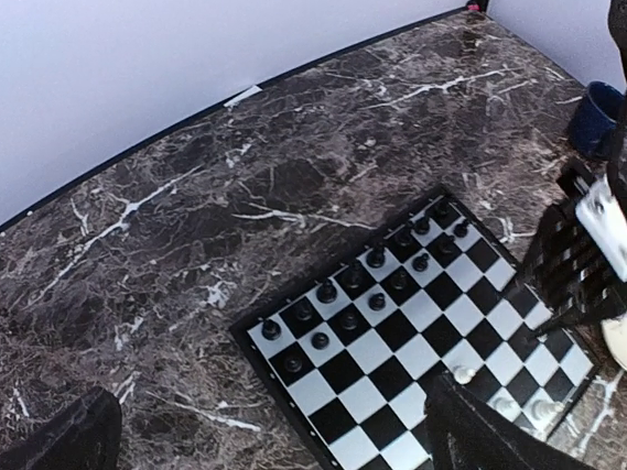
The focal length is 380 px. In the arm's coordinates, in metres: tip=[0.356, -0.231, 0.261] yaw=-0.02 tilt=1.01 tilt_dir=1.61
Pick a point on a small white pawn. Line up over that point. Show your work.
Small white pawn: pixel (464, 373)
Where the gripper would land: (298, 423)
Gap right in the picture: about 0.153 m
Gap up in the picture: about 0.028 m
Picture right, in the arm's axes = (cos(yaw), sin(yaw)) = (cos(-0.02), sin(-0.02)) = (1.000, -0.020)
Picture up, in the arm's axes = (-sin(yaw), cos(yaw)) = (0.020, 1.000)
Move = gap right * picture right + gap up * picture up = 0.153 * (1.000, -0.020) + 0.028 * (0.020, 1.000) = (0.154, 0.025) m
Target = tip + move = (0.356, -0.231) + (0.154, 0.025) = (0.510, -0.206) m
Distance to move = sqrt(0.154^2 + 0.025^2) = 0.156 m
Lined up before the move (within 0.02 m)? 0.156 >= 0.02, so no
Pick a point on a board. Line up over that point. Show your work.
Board: pixel (348, 364)
Where the gripper would land: (298, 423)
Gap right in the picture: about 0.047 m
Gap up in the picture: about 0.050 m
Picture right, in the arm's axes = (cos(yaw), sin(yaw)) = (cos(-0.02), sin(-0.02)) = (1.000, -0.020)
Picture up, in the arm's axes = (-sin(yaw), cos(yaw)) = (0.020, 1.000)
Move = gap right * picture right + gap up * picture up = 0.047 * (1.000, -0.020) + 0.050 * (0.020, 1.000) = (0.048, 0.049) m
Target = tip + move = (0.356, -0.231) + (0.048, 0.049) = (0.404, -0.182) m
Distance to move = sqrt(0.048^2 + 0.049^2) = 0.069 m
Lined up before the move (within 0.02 m)? 0.069 >= 0.02, so no
